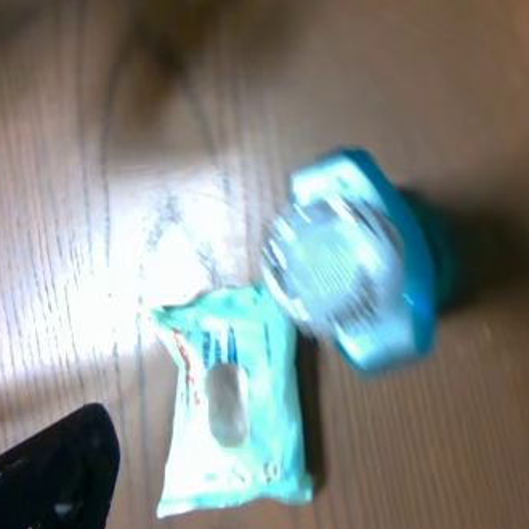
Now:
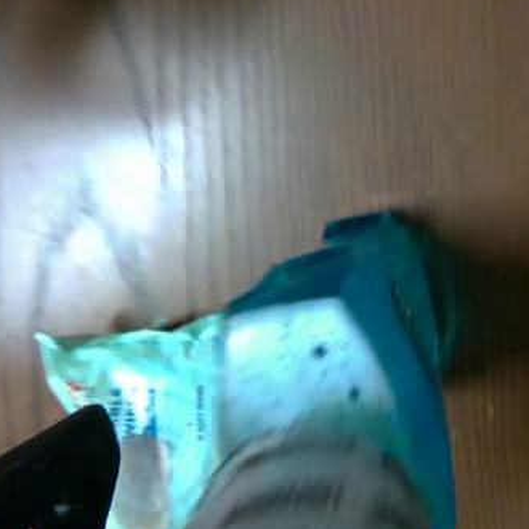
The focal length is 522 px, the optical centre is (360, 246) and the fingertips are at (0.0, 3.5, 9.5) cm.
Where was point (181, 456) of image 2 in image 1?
[257, 380]
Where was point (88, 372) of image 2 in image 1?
[185, 323]
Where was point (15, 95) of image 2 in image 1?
[119, 145]
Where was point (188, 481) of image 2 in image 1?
[262, 403]
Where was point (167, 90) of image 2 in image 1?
[226, 127]
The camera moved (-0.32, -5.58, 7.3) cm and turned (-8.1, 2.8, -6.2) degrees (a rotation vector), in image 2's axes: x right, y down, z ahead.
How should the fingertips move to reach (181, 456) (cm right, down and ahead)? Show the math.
In image 1: (257, 380)
Lens distortion: small
Without the rotation = (257, 380) rotated by (8.1, -2.8, 6.2) degrees = (223, 292)
Shift in y = 292 − 456 = -164 px
Pixels from centre = 292 − 246 = 46 px
Depth = (focal length × move down − pixels from centre × move ahead) / shift = (522 × (-5.58) − 46 × 7.3) / (-164) = (-2912.76 − 335.8) / (-164) = -3248.56 / (-164) = 19.8 cm
Right of the camera = (x − centre x) × depth / focal length = (181 − 360) × 19.8 / 522 = -6.8 cm
Down from the camera = (y − centre y) × depth / focal length = (456 − 246) × 19.8 / 522 = 8.0 cm
Offset = (right, down, depth) − fingertips = (-6.8, 8.0, 19.8) − (0.0, 3.5, 9.5) = (-6.8, 4.5, 10.3) cm
Between the fingers? no
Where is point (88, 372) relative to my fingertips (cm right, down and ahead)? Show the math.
In image 1: (185, 323)
Lens distortion: small
Without the rotation = (185, 323) rotated by (8.1, -2.8, 6.2) degrees = (154, 229)
Shift in y = 229 − 372 = -143 px
Pixels from centre = 229 − 246 = -17 px
Depth = (focal length × move down − pixels from centre × move ahead) / shift = (522 × (-5.58) − (-17) × 7.3) / (-143) = (-2912.76 − (-124.1)) / (-143) = -2788.66 / (-143) = 19.5 cm
Right of the camera ≈ -10.3 cm
Down from the camera ≈ 4.8 cm
Offset = (right, down, depth) − fingertips = (-10.3, 4.8, 19.5) − (0.0, 3.5, 9.5) = (-10.3, 1.3, 10.0) cm
Between the fingers? no
